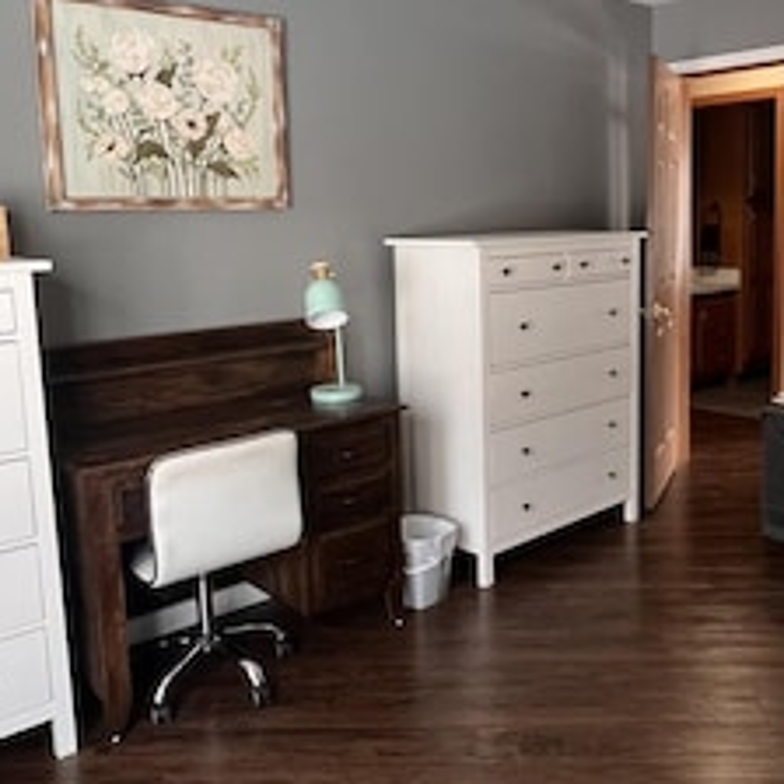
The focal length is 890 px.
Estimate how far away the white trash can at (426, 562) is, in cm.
329.6
